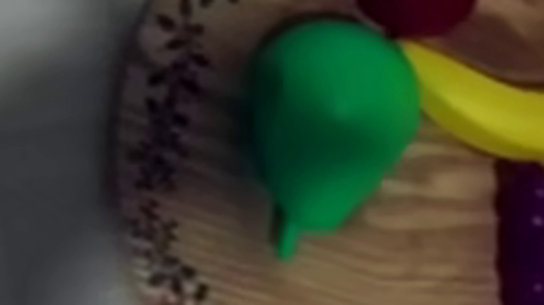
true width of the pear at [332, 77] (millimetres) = 63
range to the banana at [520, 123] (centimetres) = 33.6
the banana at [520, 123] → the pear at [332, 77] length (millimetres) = 84
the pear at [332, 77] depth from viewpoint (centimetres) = 30.5
